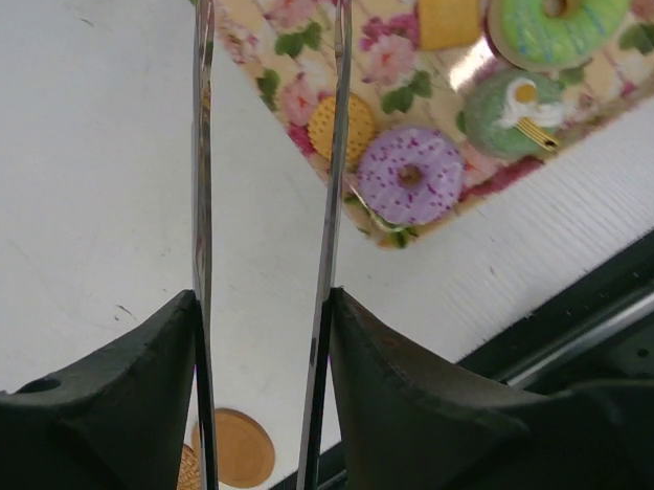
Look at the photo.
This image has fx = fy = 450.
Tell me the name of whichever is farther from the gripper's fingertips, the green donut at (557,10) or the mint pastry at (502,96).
the green donut
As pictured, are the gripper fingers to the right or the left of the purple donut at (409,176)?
left
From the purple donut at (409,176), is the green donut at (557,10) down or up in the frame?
up
